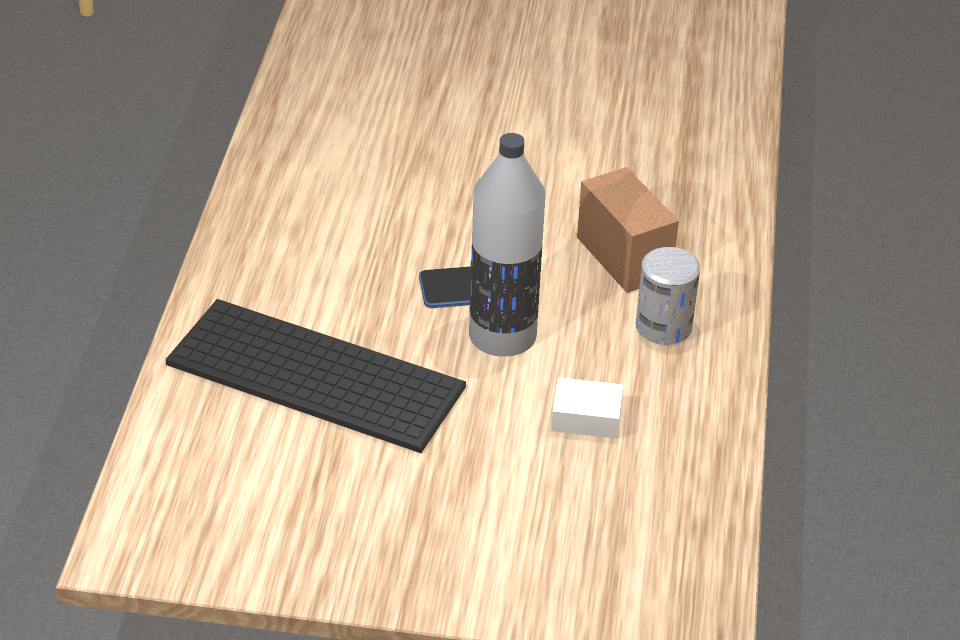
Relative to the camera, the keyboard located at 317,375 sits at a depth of 2.53 m.
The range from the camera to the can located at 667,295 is 2.56 m.
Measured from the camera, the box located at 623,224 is 2.64 m away.
